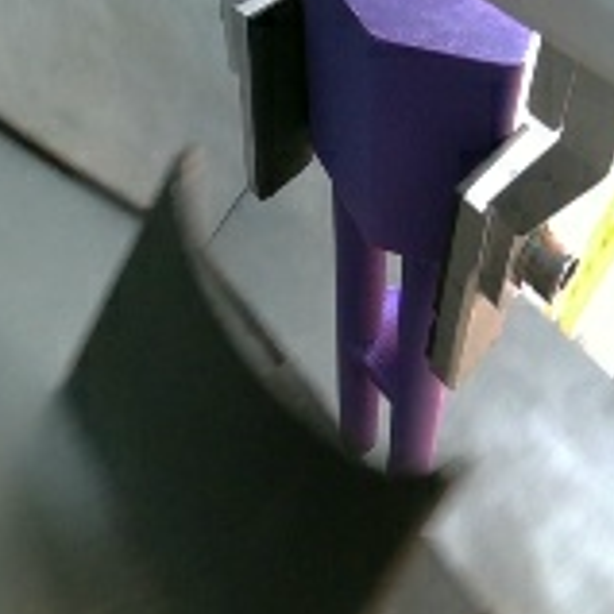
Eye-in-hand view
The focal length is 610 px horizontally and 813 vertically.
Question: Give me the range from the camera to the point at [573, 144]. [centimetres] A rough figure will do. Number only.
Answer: 9

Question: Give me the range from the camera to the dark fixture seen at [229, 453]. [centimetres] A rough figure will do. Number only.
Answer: 16

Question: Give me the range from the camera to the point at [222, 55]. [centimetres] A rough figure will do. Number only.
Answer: 54

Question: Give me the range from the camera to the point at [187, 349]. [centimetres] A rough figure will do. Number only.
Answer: 18

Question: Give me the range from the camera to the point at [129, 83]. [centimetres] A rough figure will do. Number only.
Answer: 45

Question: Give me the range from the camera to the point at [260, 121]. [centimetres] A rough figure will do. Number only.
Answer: 14

